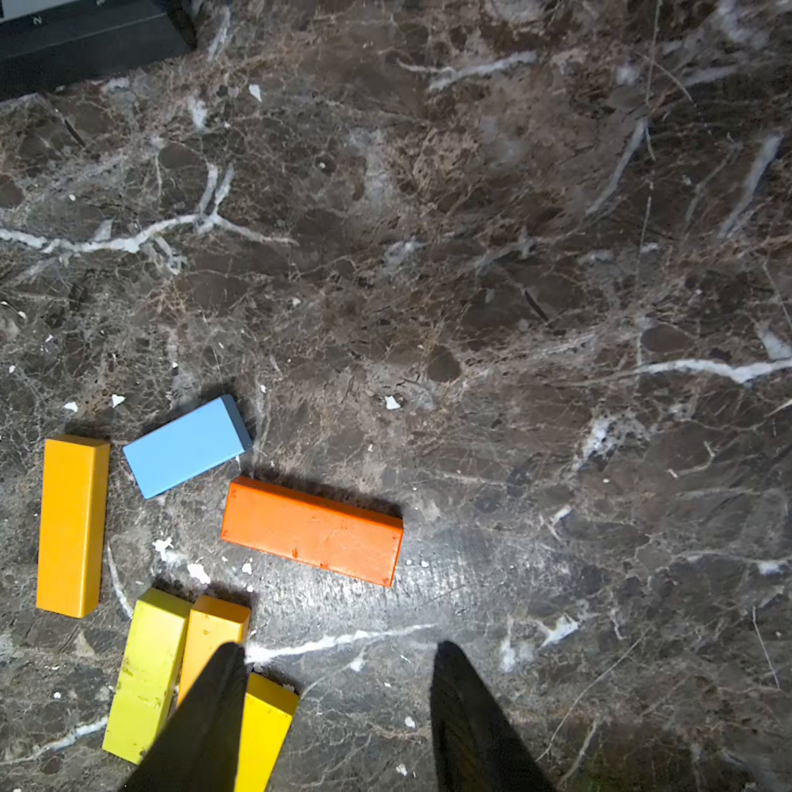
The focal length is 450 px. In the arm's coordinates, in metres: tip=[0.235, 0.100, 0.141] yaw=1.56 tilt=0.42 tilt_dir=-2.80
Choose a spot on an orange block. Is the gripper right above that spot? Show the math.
Orange block: at (337, 537)
Spot straight below the gripper: (376, 492)
Gap right in the image ~ -0.018 m
Gap up in the image ~ -0.018 m
Image right, in the arm's axes = (cos(yaw), sin(yaw)) = (cos(1.56), sin(1.56)) = (0.011, 1.000)
Image up, in the arm's axes = (-sin(yaw), cos(yaw)) = (-1.000, 0.011)
Move = gap right * image right + gap up * image up = -0.018 * (0.011, 1.000) + (-0.018) * (-1.000, 0.011) = (0.018, -0.018) m
Goal = tip + move = (0.235, 0.100) + (0.018, -0.018) = (0.253, 0.082) m
Length of the move = sqrt(0.018**2 + (-0.018)**2) = 0.025 m
Lined up (within 0.02 m)? 0.025 >= 0.02, so no
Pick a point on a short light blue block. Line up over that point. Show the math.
Short light blue block: at (205, 438)
Spot straight below the gripper: (376, 492)
Gap right in the image ~ -0.083 m
Gap up in the image ~ 0.026 m
Image right, in the arm's axes = (cos(yaw), sin(yaw)) = (cos(1.56), sin(1.56)) = (0.011, 1.000)
Image up, in the arm's axes = (-sin(yaw), cos(yaw)) = (-1.000, 0.011)
Move = gap right * image right + gap up * image up = -0.083 * (0.011, 1.000) + 0.026 * (-1.000, 0.011) = (-0.027, -0.083) m
Goal = tip + move = (0.235, 0.100) + (-0.027, -0.083) = (0.208, 0.017) m
Length of the move = sqrt((-0.027)**2 + (-0.083)**2) = 0.087 m
Lined up already (within 0.02 m)? 0.087 >= 0.02, so no
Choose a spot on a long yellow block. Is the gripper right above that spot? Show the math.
Long yellow block: at (73, 490)
Spot straight below the gripper: (376, 492)
Gap right in the image ~ -0.157 m
Gap up in the image ~ -0.002 m
Image right, in the arm's axes = (cos(yaw), sin(yaw)) = (cos(1.56), sin(1.56)) = (0.011, 1.000)
Image up, in the arm's axes = (-sin(yaw), cos(yaw)) = (-1.000, 0.011)
Move = gap right * image right + gap up * image up = -0.157 * (0.011, 1.000) + (-0.002) * (-1.000, 0.011) = (0.000, -0.157) m
Goal = tip + move = (0.235, 0.100) + (0.000, -0.157) = (0.235, -0.057) m
Length of the move = sqrt(0.000**2 + (-0.157)**2) = 0.157 m
Lined up (within 0.02 m)? 0.157 >= 0.02, so no
